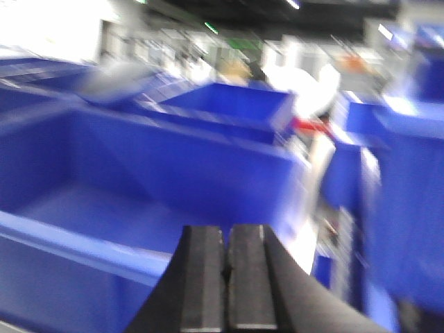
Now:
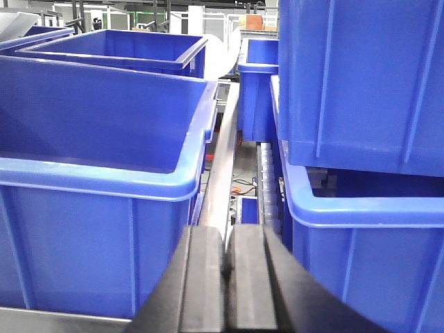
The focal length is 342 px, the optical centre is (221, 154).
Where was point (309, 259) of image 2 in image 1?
out of view
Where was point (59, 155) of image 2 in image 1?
[157, 204]
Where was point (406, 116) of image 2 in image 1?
out of view
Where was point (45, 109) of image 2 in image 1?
[152, 165]
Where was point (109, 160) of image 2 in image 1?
[199, 216]
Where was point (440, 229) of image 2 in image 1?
out of view
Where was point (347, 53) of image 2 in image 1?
out of view
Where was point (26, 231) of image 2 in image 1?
[130, 313]
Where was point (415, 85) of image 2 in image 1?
out of view
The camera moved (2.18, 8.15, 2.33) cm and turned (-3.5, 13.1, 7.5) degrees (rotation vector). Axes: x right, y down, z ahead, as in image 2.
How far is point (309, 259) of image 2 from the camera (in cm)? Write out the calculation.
Match in image 1: out of view, so can't triangulate
Depth ≈ 27.6 cm
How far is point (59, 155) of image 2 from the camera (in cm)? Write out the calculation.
Match in image 1: (157, 204)
Lens distortion: small
Corrected for the turn = (157, 204) rotated by (3.5, -13.1, -7.5) degrees = (78, 199)
Shift in y = 199 − 155 = 44 px
Pixels from centre = 199 − 154 = 45 px
Depth = (focal length × move down − pixels from centre × move ahead) / shift = (342 × 8.15 − 45 × 2.33) / 44 = (2787.3 − 104.85) / 44 = 2682.45 / 44 = 61.0 cm
